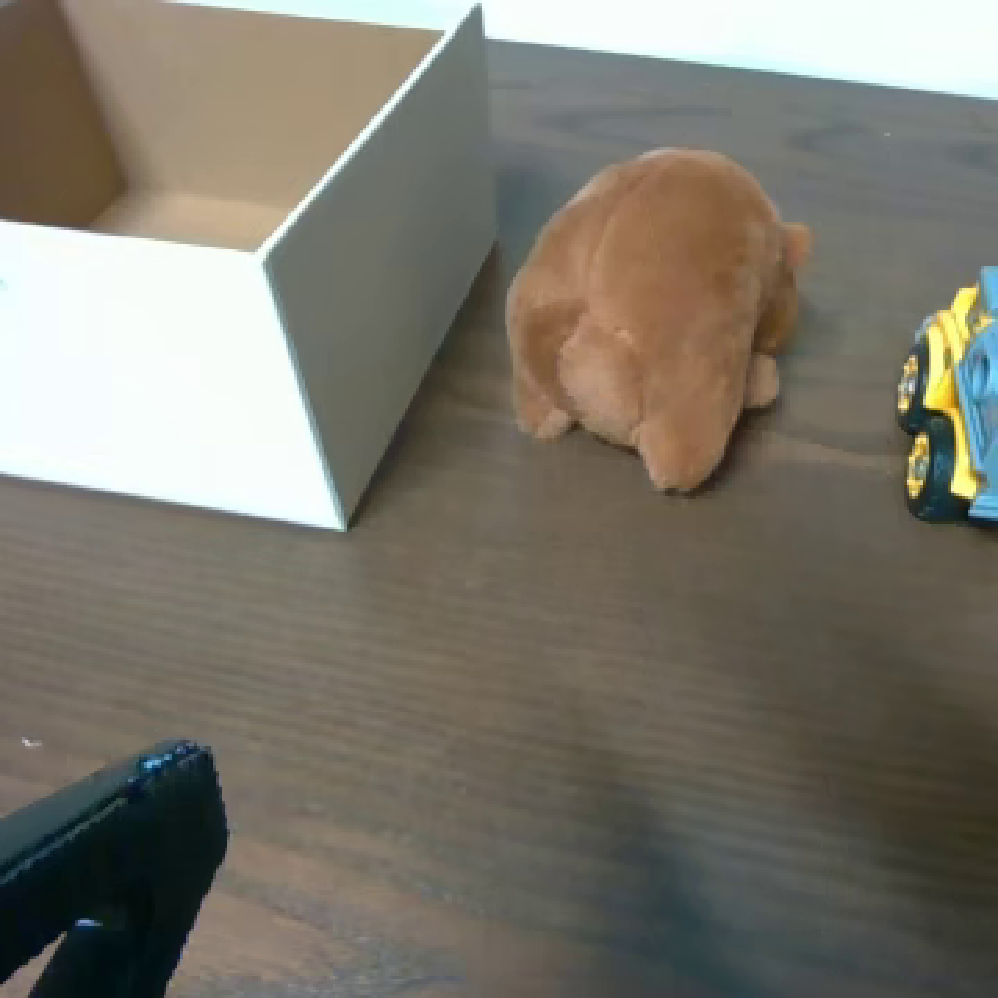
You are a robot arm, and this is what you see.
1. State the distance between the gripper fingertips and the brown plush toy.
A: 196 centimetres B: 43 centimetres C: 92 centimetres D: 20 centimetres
D
